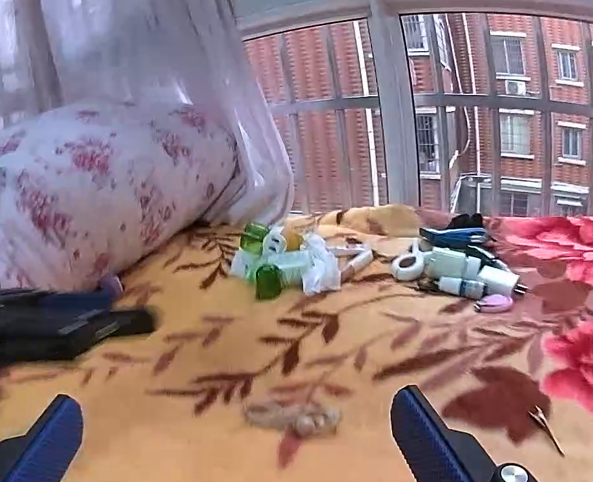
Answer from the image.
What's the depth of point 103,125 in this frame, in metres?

I'd estimate 0.575 m.

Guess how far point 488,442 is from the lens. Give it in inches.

Somewhere near 10.2 in.

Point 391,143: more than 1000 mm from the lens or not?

no

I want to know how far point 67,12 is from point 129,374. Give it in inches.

35.1 in

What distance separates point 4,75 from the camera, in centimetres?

Its depth is about 74.2 cm.

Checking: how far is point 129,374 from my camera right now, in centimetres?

36.8 cm or so.

